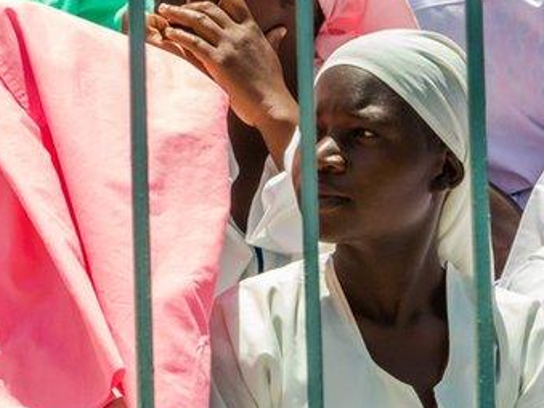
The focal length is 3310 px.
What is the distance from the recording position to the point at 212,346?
607cm

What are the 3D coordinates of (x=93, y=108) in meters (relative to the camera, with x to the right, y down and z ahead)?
(-0.35, -0.19, 6.46)

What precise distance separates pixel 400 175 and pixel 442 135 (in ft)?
0.41

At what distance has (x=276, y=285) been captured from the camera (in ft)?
20.3

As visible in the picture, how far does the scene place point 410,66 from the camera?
6278 millimetres

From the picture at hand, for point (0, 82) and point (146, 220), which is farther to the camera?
point (0, 82)

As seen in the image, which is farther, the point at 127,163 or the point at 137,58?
the point at 127,163

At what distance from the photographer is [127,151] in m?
6.39

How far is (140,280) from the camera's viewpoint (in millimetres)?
4034

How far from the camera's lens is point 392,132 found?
6.25 m

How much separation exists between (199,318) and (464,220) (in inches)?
24.3

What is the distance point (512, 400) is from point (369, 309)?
0.35 meters

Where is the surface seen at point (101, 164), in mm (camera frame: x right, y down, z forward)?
(-326, -76, 6365)

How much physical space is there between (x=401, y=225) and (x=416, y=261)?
8 cm

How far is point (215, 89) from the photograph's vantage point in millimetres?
6592

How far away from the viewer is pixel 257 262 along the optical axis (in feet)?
22.0

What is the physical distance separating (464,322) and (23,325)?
2.69ft

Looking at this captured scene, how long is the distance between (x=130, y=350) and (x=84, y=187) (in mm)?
417

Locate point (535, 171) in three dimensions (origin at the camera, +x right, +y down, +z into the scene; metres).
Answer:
(0.58, -0.07, 7.27)

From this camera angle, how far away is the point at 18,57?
21.3ft
